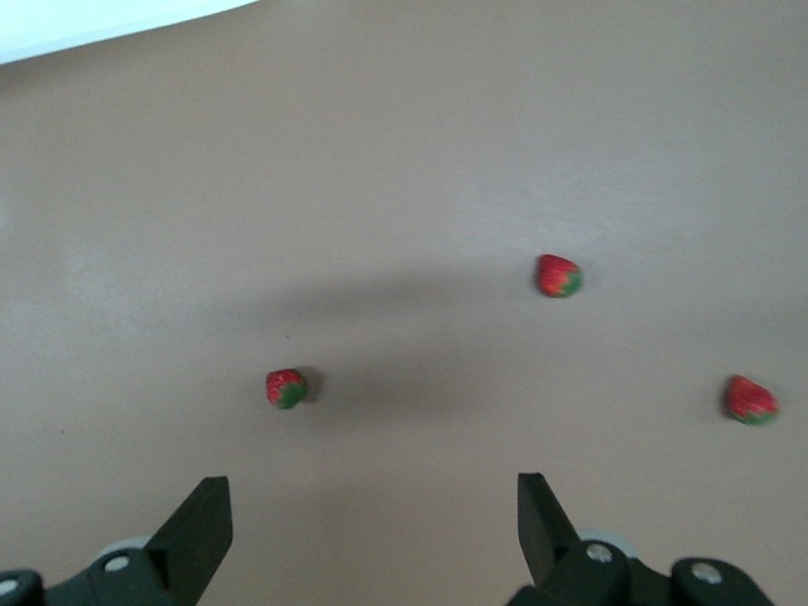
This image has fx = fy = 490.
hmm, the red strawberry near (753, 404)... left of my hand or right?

Looks like right.

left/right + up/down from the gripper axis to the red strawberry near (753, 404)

Shift 27.5 cm right and 3.9 cm down.

